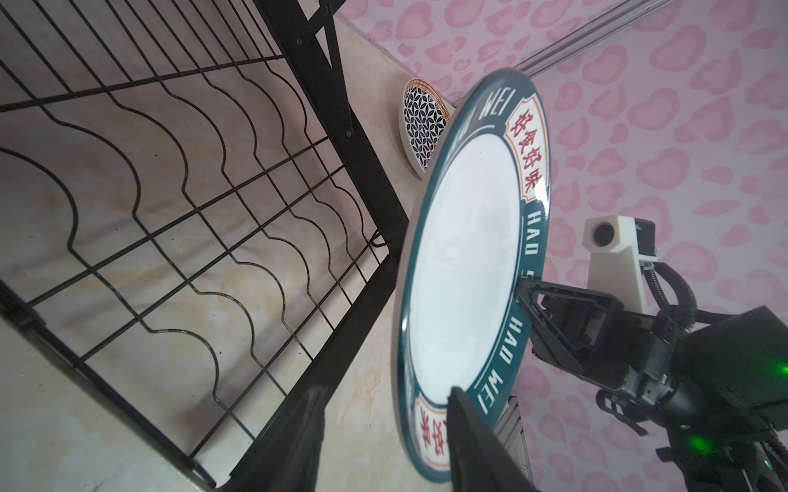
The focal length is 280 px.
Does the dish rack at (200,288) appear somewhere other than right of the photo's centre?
Yes
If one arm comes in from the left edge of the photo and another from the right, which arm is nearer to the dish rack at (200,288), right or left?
Left
